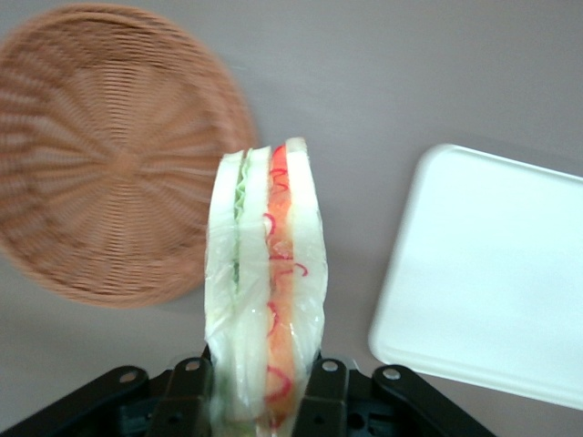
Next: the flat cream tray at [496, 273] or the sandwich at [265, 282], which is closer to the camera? The sandwich is closer to the camera.
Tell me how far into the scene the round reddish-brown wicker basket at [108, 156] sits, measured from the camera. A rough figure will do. I'd say 38 centimetres.
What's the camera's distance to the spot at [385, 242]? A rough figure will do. About 41 centimetres from the camera.
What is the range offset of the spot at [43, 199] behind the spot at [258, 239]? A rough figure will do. My estimate is 24 centimetres.
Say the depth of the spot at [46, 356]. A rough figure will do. I'd estimate 42 centimetres.
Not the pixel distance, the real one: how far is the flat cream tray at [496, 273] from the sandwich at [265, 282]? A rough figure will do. Somewhere around 37 centimetres.
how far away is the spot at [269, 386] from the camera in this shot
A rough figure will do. Close to 12 centimetres.
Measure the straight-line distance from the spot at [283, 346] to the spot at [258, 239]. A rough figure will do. Roughly 5 centimetres in a straight line.
